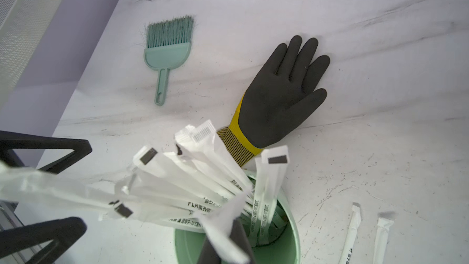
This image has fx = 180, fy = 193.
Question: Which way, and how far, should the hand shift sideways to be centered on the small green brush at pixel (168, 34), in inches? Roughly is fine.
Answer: 5 in to the left

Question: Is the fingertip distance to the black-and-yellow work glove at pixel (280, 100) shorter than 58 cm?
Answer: Yes

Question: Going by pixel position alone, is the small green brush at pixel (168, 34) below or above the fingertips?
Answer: Above

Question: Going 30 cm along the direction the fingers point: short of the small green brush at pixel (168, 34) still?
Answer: Yes

